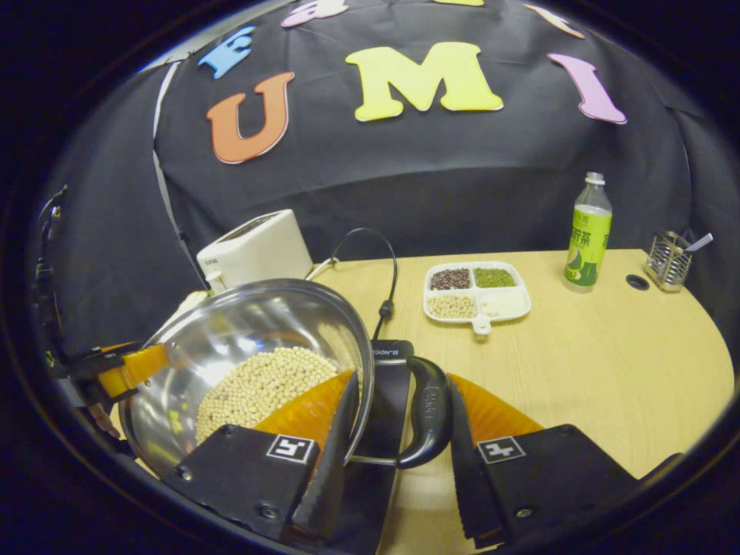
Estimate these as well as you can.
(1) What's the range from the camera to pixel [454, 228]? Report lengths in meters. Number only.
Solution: 0.571
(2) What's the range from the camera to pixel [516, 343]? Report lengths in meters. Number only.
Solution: 0.258
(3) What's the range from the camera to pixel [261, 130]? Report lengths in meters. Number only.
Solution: 0.511
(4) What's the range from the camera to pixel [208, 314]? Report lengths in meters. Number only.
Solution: 0.234
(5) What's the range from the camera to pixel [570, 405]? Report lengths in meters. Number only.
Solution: 0.156
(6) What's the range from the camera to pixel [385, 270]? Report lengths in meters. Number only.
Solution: 0.487
